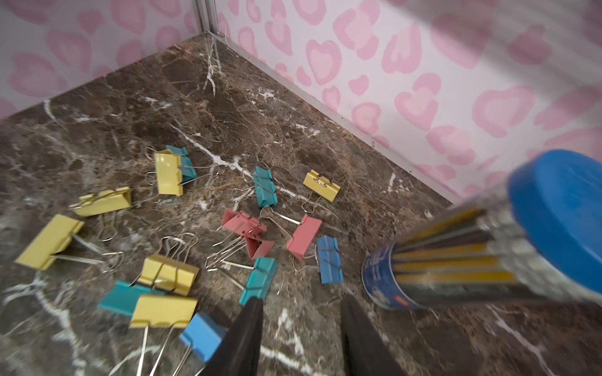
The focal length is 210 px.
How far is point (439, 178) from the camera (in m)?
0.38
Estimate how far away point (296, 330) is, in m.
0.23
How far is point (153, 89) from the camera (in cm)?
35.8
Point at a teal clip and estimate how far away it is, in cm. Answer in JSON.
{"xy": [259, 280], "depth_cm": 23.4}
